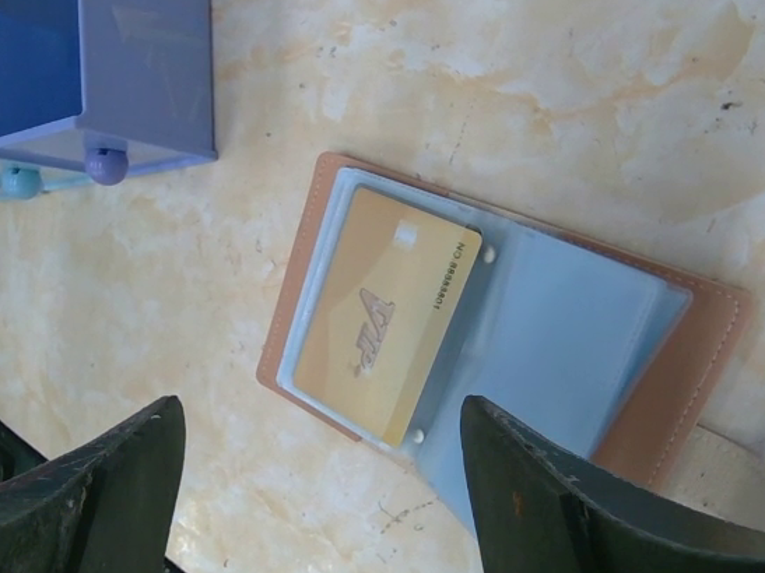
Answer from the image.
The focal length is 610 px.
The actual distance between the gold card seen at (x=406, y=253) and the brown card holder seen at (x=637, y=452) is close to 10.1 centimeters.
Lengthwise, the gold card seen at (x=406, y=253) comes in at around 8.4 centimeters.
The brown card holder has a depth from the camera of 19.0 centimeters.
